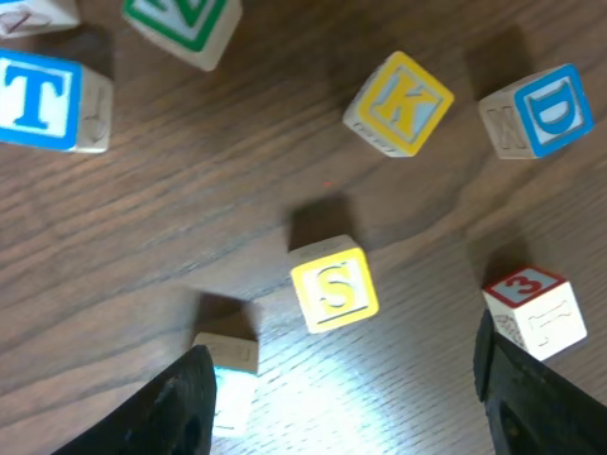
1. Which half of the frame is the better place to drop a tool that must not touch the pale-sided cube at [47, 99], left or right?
right
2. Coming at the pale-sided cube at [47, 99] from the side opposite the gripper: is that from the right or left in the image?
left
